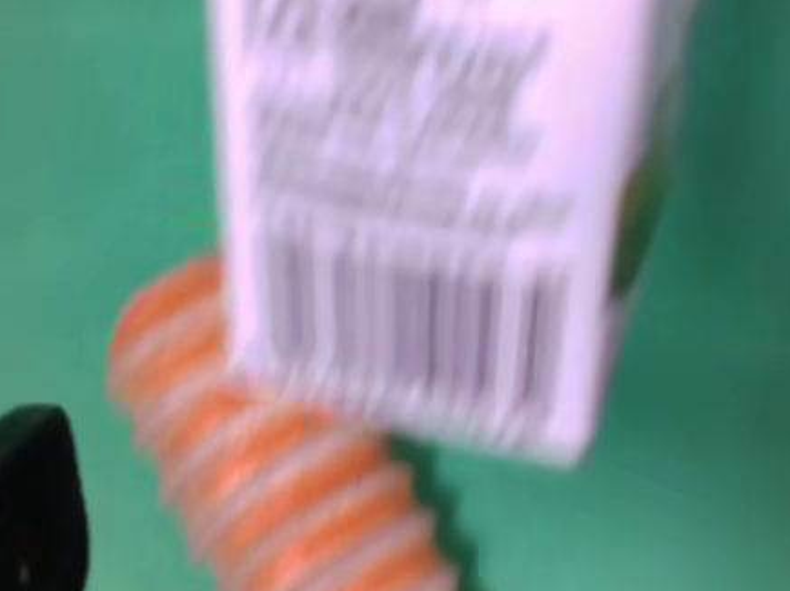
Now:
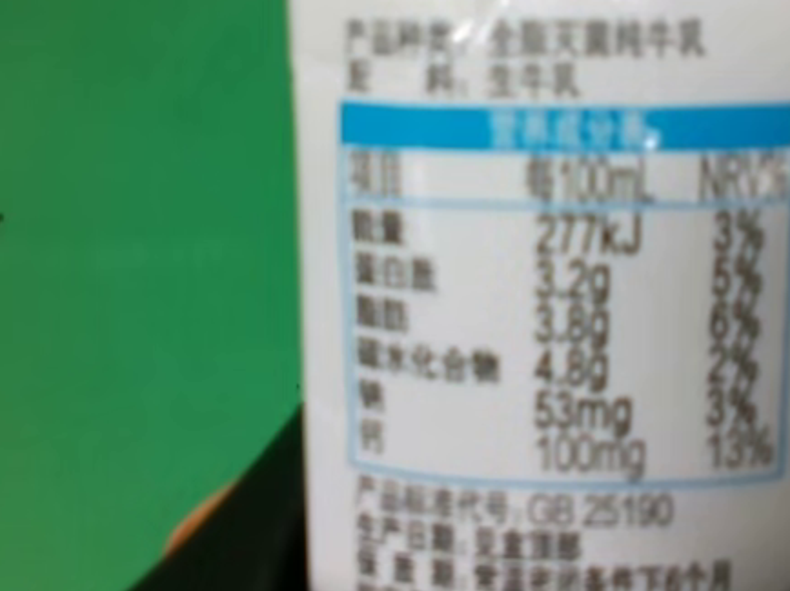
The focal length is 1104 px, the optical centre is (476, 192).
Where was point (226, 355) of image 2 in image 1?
[186, 142]
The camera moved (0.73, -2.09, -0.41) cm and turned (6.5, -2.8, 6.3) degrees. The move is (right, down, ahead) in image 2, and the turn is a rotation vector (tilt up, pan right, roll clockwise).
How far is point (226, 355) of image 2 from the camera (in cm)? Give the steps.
Same point in image 1: (186, 142)
Lens distortion: small
Without the rotation = (186, 142) rotated by (-6.5, 2.8, -6.3) degrees = (245, 296)
Shift in y = 296 − 355 = -59 px
Pixels from centre = 296 − 192 = 104 px
Depth = (focal length × move down − pixels from centre × move ahead) / shift = (1104 × (-2.09) − 104 × (-0.41)) / (-59) = (-2307.36 − (-42.64)) / (-59) = -2264.72 / (-59) = 38.4 cm
